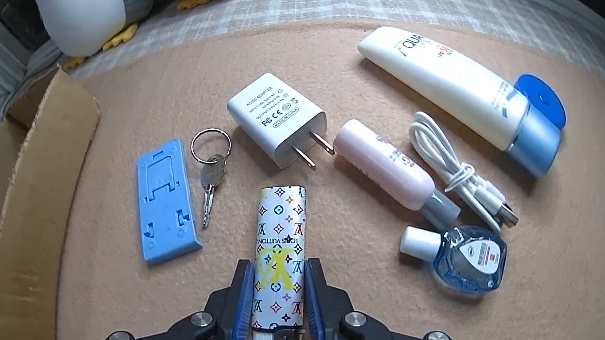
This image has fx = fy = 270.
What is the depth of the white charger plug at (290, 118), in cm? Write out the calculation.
Physical span: about 3.6 cm
Edge pixels: (260, 147), (309, 100)
Span in pixels = sqrt((309 - 260)^2 + (147 - 100)^2) = 68 px
Depth = focal length * physical span / span in pixels = 270 * 3.6 / 68 = 14.3 cm
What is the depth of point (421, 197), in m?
0.115
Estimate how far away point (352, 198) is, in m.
0.138
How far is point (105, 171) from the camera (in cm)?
18.7
